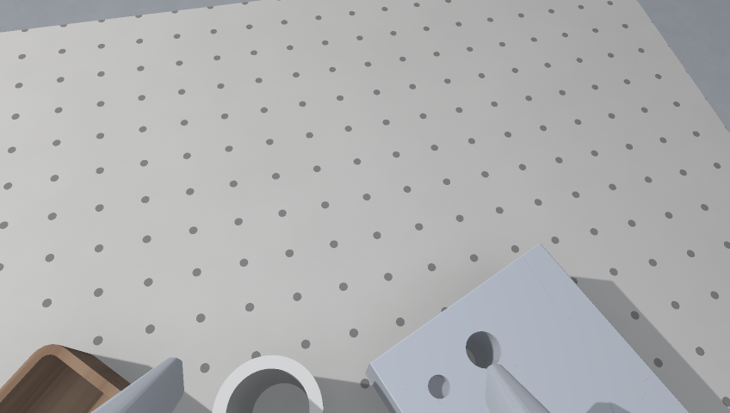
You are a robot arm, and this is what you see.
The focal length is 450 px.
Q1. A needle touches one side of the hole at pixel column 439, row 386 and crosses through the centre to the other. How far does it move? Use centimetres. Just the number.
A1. 0.9

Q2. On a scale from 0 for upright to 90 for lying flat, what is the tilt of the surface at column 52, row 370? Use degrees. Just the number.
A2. 0

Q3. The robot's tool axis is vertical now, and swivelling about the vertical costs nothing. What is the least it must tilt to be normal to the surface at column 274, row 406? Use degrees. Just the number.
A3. 0

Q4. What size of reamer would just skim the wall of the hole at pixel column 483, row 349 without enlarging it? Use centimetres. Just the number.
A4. 1.5

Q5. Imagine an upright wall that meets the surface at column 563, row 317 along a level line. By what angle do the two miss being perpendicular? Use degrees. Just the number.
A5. 0

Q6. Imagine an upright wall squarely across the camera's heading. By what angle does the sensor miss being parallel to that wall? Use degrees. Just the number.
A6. 64

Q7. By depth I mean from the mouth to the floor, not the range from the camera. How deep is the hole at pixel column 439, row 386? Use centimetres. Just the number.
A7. 0.5

